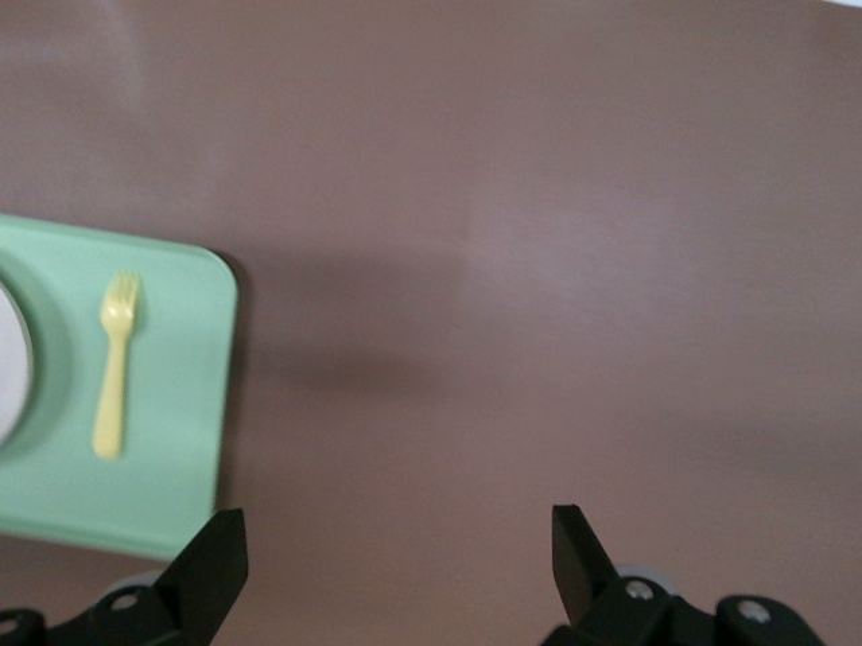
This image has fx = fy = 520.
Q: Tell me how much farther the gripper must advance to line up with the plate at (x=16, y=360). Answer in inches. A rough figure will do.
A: 11 inches
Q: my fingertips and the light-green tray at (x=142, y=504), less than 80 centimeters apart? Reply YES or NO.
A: YES
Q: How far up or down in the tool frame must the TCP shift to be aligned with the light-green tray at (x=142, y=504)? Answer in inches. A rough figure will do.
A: 5 inches down
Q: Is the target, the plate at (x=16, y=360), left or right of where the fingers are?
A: left
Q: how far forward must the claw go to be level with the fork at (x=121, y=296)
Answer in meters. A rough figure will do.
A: 0.27 meters
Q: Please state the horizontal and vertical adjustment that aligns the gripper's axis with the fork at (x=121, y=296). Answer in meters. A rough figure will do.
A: 0.24 meters left / 0.05 meters up
